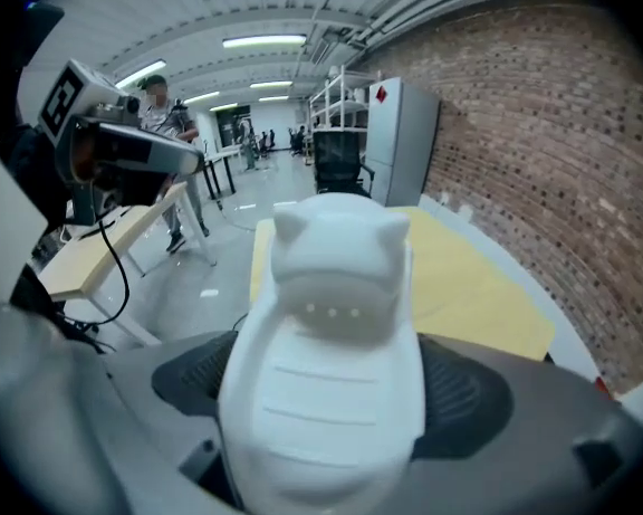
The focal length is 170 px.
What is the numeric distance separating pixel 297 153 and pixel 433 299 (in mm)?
6544

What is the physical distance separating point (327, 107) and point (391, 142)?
2093 millimetres

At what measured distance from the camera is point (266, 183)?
10.173 ft

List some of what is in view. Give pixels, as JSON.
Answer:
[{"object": "soap dish", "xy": [330, 343]}]

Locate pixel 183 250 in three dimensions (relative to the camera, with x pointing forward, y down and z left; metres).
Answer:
(1.586, -0.064, 1.536)

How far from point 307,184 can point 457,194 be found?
2435mm

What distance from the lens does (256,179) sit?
11.123 ft

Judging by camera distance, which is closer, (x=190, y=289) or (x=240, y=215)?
(x=190, y=289)

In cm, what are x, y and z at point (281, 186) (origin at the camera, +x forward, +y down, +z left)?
(296.0, -133.1, 74.5)

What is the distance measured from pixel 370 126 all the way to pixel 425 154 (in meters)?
0.66

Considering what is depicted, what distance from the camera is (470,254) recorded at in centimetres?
37.8

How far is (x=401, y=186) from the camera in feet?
5.22

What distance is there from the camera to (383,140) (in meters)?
1.37

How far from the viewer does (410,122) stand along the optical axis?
1.16m

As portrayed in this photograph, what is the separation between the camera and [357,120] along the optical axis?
2.76 meters

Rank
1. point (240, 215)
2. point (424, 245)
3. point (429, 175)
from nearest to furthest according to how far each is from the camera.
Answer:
point (424, 245) < point (429, 175) < point (240, 215)

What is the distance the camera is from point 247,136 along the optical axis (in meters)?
3.62

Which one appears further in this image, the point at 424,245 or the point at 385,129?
the point at 385,129
